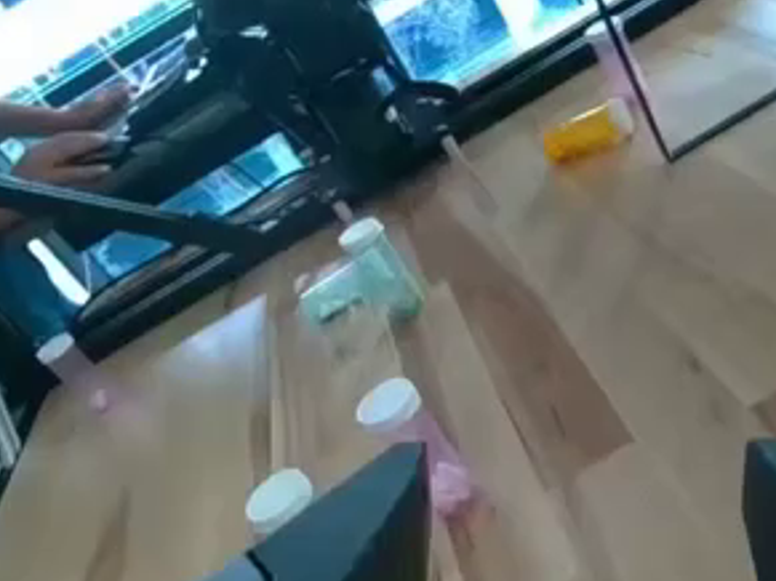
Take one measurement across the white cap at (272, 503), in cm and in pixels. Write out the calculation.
Actual span ≈ 2.8 cm
Edges: (248, 523), (306, 477)
Apparent span = √((306 − 248)² + (523 − 477)²) = 74 px
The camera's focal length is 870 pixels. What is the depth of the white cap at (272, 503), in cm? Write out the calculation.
Distance from the camera = focal length × actual span ÷ apparent span = 870 × 2.8 ÷ 74 = 32.9 cm
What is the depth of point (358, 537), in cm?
7.6
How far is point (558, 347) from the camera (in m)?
0.433
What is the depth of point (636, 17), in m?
0.738
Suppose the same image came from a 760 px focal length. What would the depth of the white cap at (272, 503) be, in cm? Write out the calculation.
Distance from the camera = focal length × actual span ÷ apparent span = 760 × 2.8 ÷ 74 = 28.8 cm
